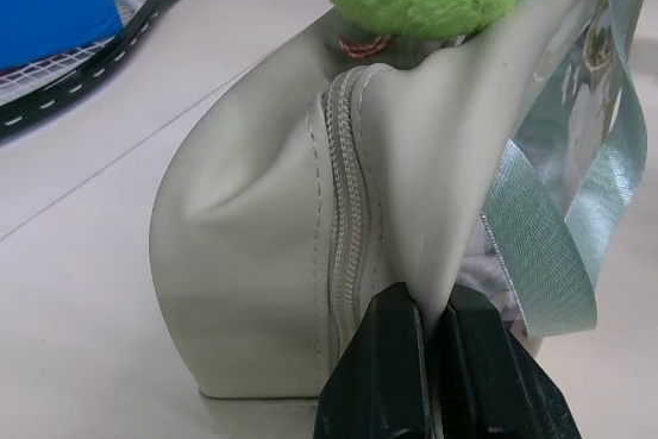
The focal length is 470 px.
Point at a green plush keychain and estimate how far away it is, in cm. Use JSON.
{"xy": [419, 7], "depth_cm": 10.3}
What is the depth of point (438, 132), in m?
0.092
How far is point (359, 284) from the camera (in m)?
0.105
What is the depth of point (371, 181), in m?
0.097
